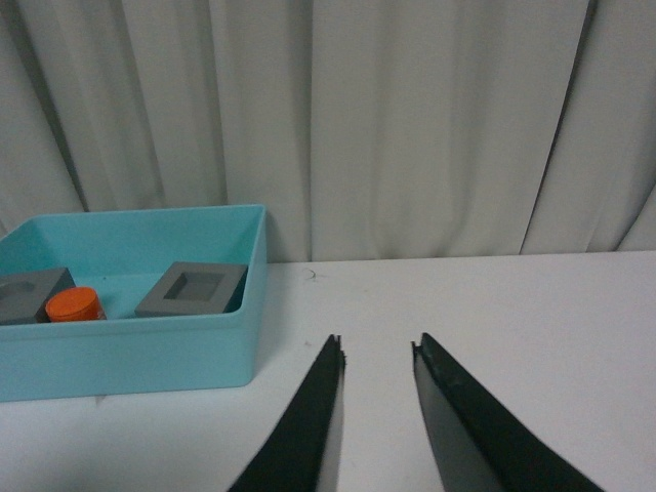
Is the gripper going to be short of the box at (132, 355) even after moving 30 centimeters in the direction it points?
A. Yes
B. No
B.

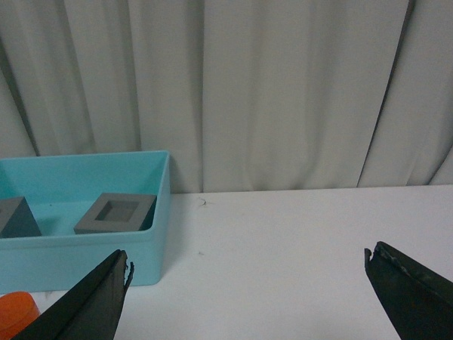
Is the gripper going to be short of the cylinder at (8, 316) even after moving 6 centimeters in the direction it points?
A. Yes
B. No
A.

